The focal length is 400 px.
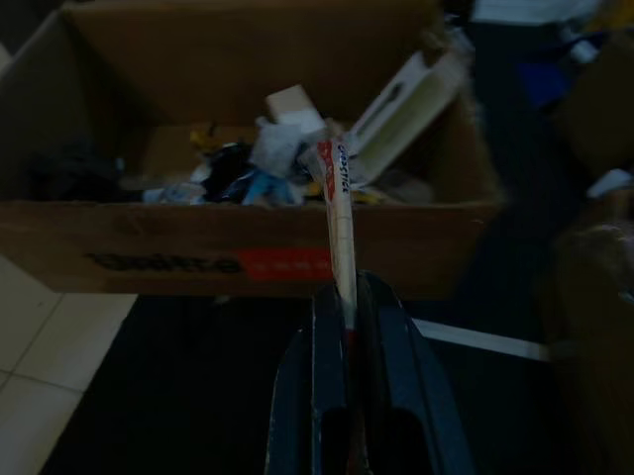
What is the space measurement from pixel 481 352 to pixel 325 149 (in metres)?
0.72

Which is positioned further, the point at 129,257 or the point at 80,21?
the point at 80,21

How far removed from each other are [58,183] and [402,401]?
43.6cm

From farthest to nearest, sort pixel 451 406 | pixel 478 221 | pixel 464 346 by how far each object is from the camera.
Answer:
pixel 464 346 → pixel 478 221 → pixel 451 406

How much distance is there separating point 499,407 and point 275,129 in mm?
587

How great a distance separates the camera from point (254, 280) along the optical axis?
1.211ft

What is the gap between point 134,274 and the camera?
0.37m

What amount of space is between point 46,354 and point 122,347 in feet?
0.55

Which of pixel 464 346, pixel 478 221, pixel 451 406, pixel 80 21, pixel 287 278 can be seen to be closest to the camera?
pixel 451 406

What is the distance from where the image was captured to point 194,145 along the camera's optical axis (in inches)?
22.41

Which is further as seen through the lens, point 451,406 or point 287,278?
point 287,278

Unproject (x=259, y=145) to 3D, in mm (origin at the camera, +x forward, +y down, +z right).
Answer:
(456, -99, -66)

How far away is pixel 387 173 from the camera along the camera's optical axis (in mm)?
449

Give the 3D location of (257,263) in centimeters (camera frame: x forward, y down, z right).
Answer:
(34.1, 2.6, -5.1)

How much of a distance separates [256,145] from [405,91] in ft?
0.57

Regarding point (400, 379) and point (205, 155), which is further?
point (205, 155)

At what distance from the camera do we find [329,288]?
9.7 centimetres

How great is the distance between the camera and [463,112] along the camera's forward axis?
34.0 centimetres

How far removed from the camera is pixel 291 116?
19.26 inches

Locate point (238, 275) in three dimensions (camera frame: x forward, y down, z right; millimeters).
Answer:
(362, 39, -71)

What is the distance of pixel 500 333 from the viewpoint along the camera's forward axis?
2.484ft

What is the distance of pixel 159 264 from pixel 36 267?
4.66 inches

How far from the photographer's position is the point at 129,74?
20.89 inches
